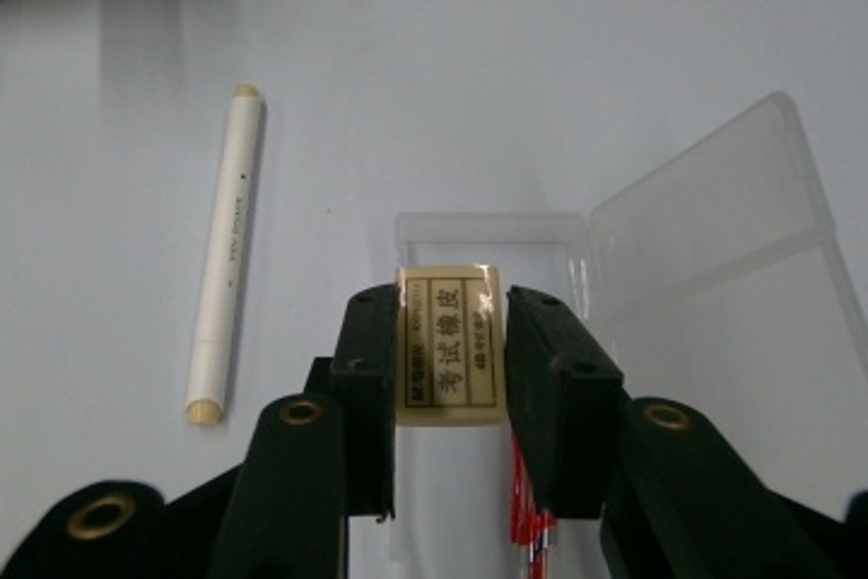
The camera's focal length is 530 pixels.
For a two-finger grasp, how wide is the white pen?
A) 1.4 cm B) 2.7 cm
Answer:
A
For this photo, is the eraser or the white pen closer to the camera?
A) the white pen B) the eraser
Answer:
B
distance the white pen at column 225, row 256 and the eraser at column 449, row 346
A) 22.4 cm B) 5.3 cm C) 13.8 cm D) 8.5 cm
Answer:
C
